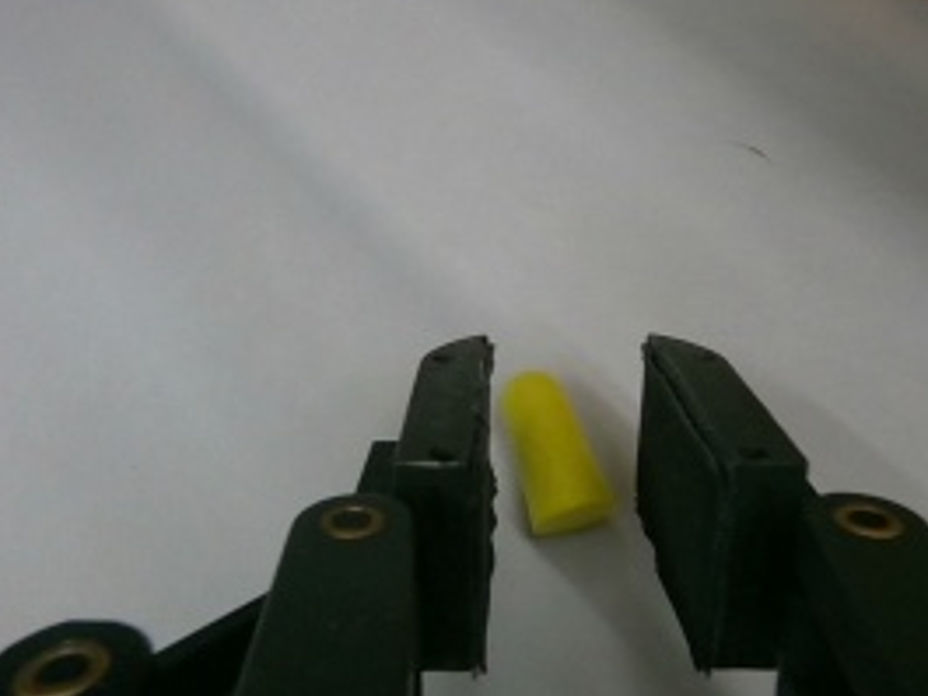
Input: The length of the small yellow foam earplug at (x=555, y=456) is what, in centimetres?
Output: About 2.4 centimetres.
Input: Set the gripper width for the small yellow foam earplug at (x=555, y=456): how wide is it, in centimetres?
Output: About 1.1 centimetres.
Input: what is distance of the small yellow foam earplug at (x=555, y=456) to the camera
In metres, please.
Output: About 0.107 metres.
